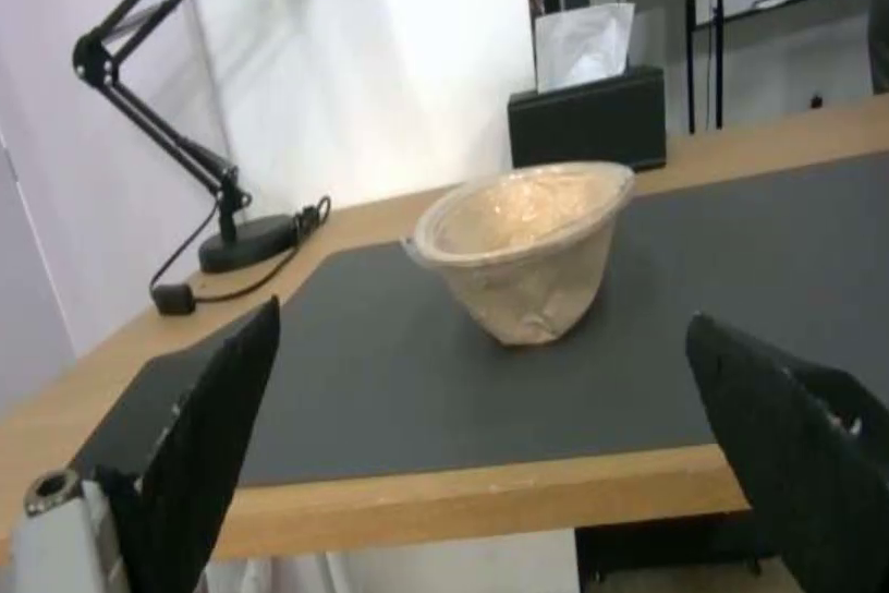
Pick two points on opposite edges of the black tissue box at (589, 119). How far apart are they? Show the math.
Actual span ≈ 19.7 cm
Endpoints: (508, 121), (665, 118)
Span in pixels = √((665 - 508)² + (121 - 118)²) = 157 px
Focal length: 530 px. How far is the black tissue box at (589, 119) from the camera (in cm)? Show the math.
Depth = focal length × actual span / span in pixels = 530 × 19.7 / 157 = 66.5 cm
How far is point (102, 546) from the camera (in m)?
0.07
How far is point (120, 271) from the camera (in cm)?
97.8
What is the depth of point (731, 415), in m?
0.11
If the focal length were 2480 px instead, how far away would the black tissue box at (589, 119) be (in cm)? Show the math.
Depth = focal length × actual span / span in pixels = 2480 × 19.7 / 157 = 311.2 cm
